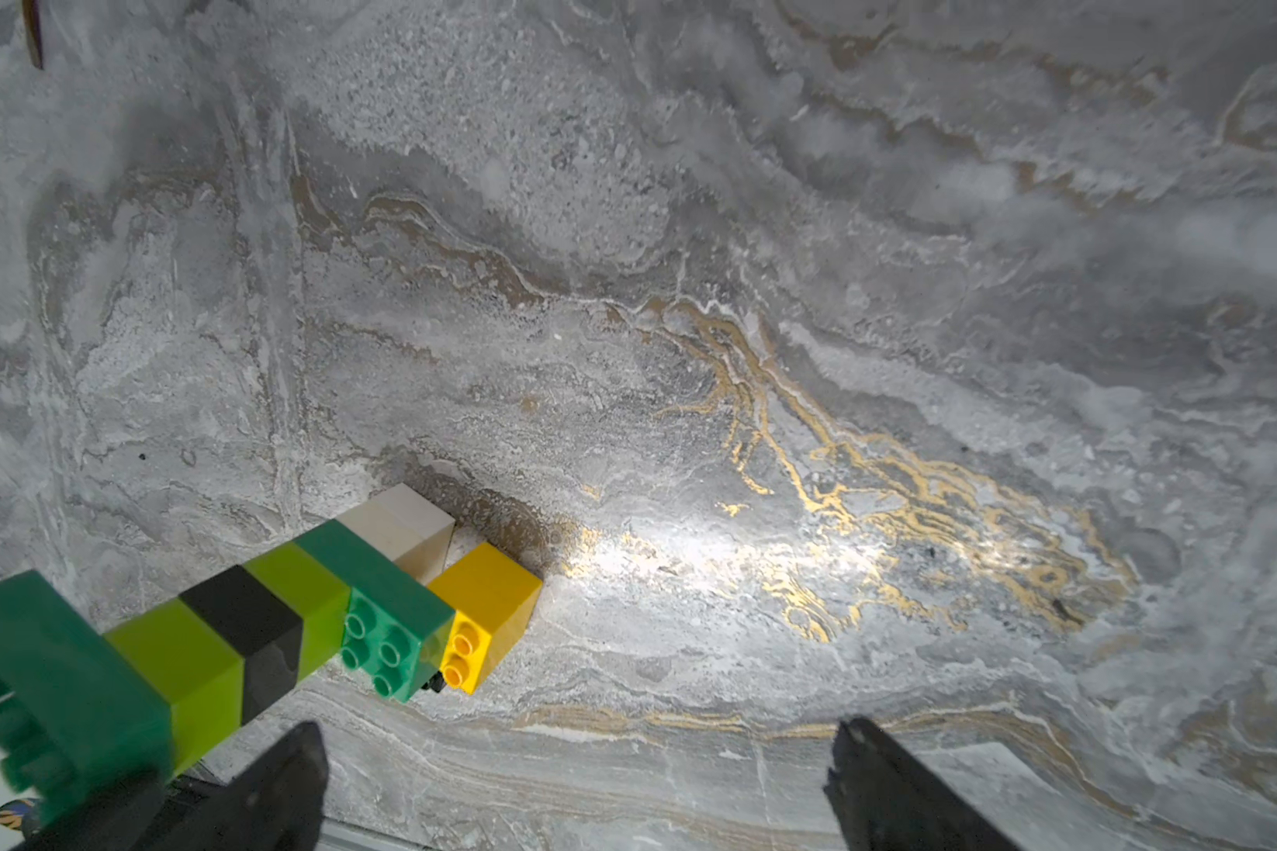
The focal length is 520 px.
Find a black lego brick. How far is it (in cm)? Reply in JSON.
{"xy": [236, 606], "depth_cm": 16.3}
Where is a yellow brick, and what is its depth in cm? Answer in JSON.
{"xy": [484, 586], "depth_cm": 20.2}
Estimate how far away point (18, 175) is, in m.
0.299
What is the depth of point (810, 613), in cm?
17.9
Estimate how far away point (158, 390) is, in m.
0.300
